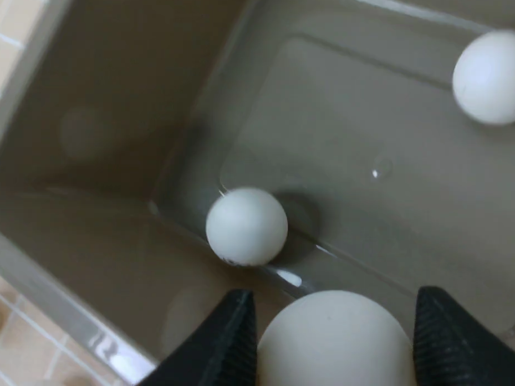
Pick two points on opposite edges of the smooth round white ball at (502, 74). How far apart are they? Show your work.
Real span ≈ 3.9 cm
Edge pixels: (502, 30), (502, 124)
Span in pixels = 124 - 30 = 94 px
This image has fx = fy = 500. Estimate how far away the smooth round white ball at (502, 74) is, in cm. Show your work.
Distance from the camera = focal length × real span / span in pixels = 500 × 3.9 / 94 = 20.7 cm
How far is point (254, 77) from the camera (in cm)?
29.3
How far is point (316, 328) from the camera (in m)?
0.111
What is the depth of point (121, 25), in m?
0.255
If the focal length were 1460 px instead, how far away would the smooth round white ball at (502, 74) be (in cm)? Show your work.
Distance from the camera = focal length × real span / span in pixels = 1460 × 3.9 / 94 = 60.6 cm
